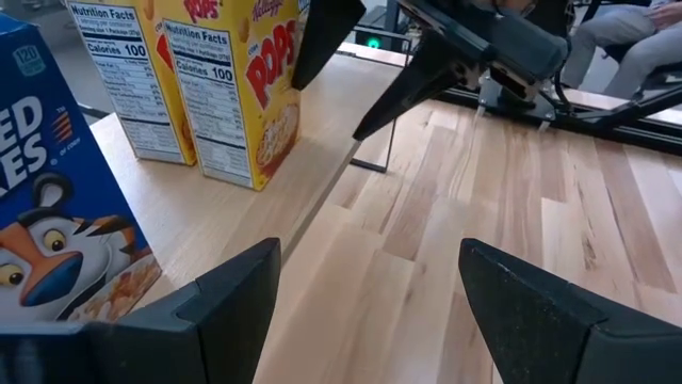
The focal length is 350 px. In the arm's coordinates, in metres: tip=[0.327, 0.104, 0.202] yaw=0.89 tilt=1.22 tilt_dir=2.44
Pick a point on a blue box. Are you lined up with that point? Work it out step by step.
Blue box: at (53, 213)
Spot straight below the gripper: below the picture
Offset right in the picture ≈ -0.105 m
Offset up in the picture ≈ 0.010 m
Picture right, in the arm's axes = (cos(yaw), sin(yaw)) = (cos(0.89), sin(0.89)) = (0.629, 0.777)
Picture up, in the arm's axes = (-sin(yaw), cos(yaw)) = (-0.777, 0.629)
Move = offset right × picture right + offset up × picture up = -0.105 × (0.629, 0.777) + 0.010 × (-0.777, 0.629) = (-0.074, -0.075) m
New position = tip + move = (0.327, 0.104) + (-0.074, -0.075) = (0.253, 0.029) m
Distance to move = √((-0.074)² + (-0.075)²) = 0.105 m
Lined up (within 0.02 m)? 0.105 ≥ 0.02, so no
